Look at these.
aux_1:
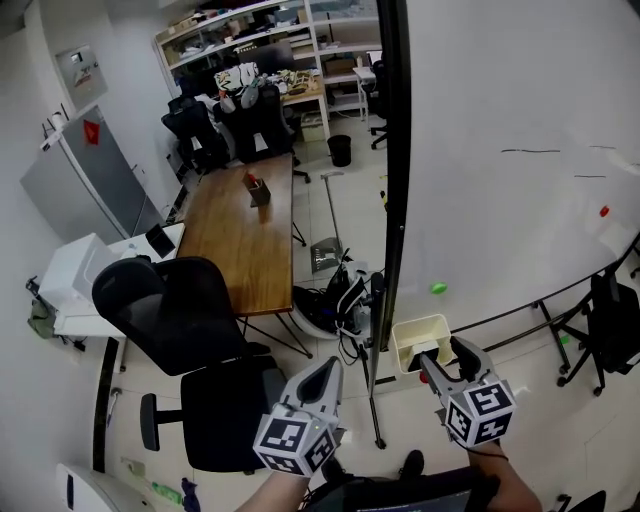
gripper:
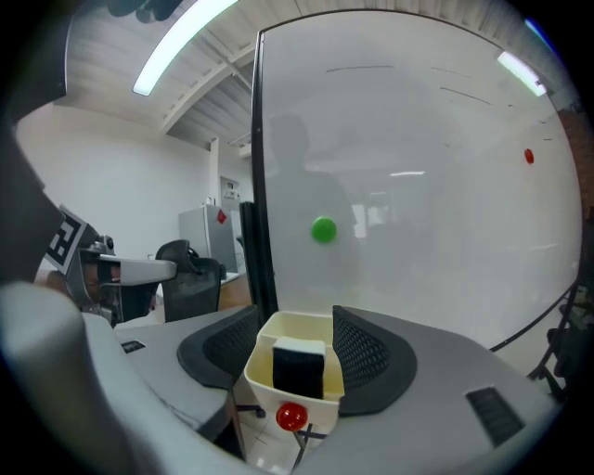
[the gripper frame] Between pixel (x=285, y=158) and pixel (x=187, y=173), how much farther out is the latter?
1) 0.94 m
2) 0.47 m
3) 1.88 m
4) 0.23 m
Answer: 3) 1.88 m
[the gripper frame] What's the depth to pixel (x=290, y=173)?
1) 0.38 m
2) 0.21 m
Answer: 2) 0.21 m
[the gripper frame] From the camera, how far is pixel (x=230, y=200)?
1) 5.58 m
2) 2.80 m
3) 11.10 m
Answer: 2) 2.80 m
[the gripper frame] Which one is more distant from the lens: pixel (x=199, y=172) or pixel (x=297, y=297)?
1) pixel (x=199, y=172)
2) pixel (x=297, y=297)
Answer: 1) pixel (x=199, y=172)
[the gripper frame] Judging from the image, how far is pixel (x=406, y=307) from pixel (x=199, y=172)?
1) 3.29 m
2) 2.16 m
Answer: 1) 3.29 m
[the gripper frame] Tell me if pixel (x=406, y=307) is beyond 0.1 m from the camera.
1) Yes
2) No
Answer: 1) Yes
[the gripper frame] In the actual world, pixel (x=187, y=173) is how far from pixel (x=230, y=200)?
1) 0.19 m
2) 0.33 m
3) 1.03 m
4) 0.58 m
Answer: 3) 1.03 m
